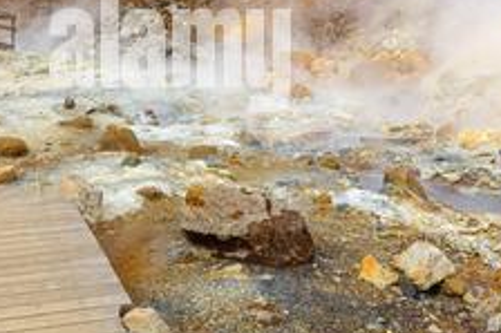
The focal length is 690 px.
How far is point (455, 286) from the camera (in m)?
5.613
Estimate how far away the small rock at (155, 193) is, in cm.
765.2
